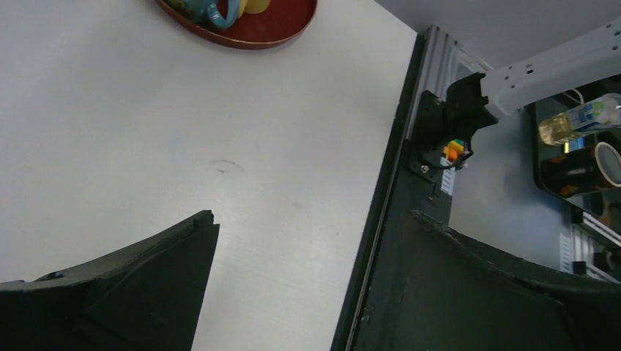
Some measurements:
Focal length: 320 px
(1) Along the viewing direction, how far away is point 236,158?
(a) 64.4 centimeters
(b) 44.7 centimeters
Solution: b
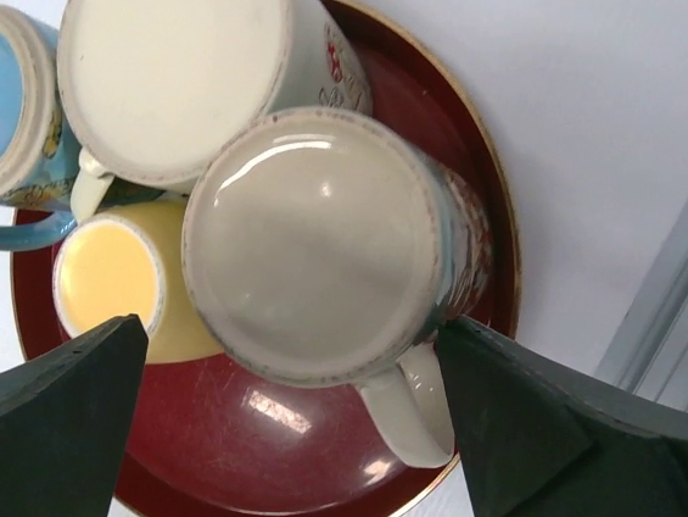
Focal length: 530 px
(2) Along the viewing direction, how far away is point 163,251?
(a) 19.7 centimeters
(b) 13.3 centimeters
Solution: a
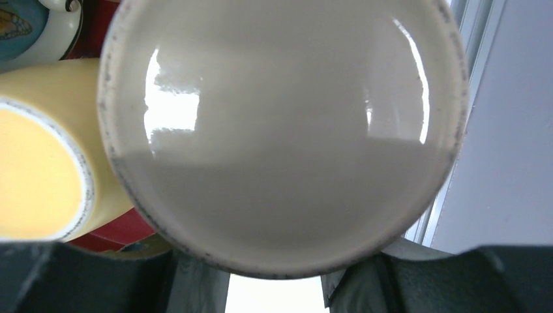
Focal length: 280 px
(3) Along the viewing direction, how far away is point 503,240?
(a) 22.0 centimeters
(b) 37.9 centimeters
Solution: a
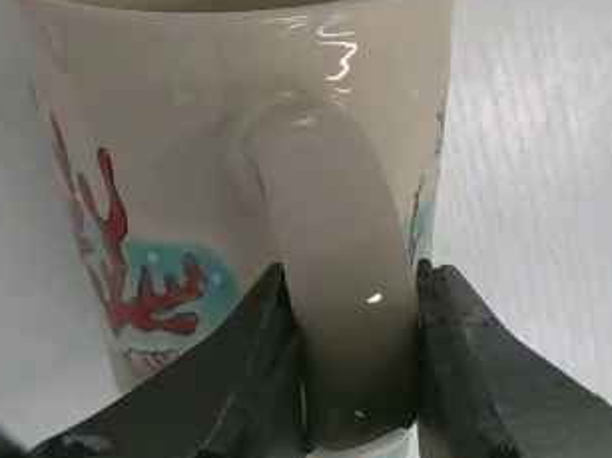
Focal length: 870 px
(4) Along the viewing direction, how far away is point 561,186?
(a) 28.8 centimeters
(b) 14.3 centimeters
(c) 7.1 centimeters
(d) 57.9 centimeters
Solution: a
